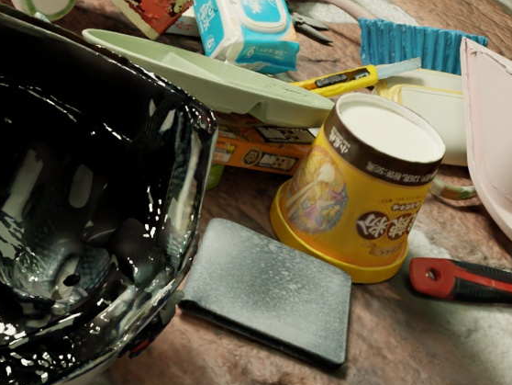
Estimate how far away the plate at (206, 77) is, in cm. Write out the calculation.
Opposite edges: (81, 35), (328, 114)
Actual size: about 22.5 cm
Size in pixels = sqrt((328 - 81)^2 + (114 - 35)^2) = 259 px
Focal length: about 840 px
Depth = focal length * actual size / size in pixels = 840 * 22.5 / 259 = 73.0 cm
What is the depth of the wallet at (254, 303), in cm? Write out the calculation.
Opposite edges: (193, 261), (348, 327)
Actual size: about 12.1 cm
Size in pixels = sqrt((348 - 193)^2 + (327 - 261)^2) = 168 px
Depth = focal length * actual size / size in pixels = 840 * 12.1 / 168 = 60.5 cm
